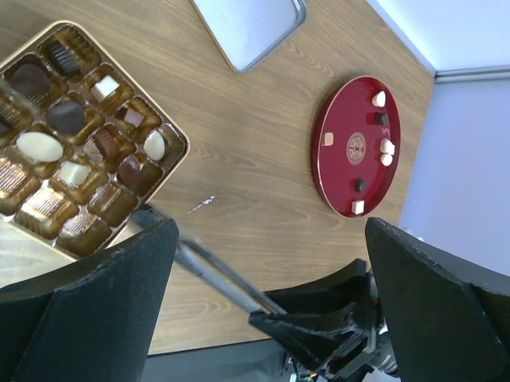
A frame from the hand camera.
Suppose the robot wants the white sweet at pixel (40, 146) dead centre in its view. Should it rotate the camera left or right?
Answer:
left
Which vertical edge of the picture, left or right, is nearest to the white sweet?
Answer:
left
